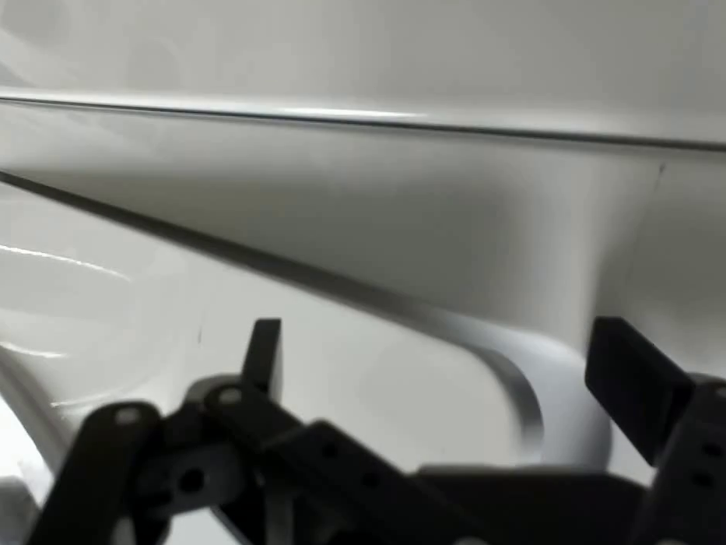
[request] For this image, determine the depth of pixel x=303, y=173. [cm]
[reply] ~26.8 cm
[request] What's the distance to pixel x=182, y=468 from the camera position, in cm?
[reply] ~11.1 cm
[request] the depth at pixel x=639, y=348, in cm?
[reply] ~14.3 cm
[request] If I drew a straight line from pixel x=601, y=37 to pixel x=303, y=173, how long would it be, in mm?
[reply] ~133 mm
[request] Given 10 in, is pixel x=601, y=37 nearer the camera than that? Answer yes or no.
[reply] yes
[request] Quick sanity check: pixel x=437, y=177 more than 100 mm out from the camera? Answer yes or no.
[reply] yes
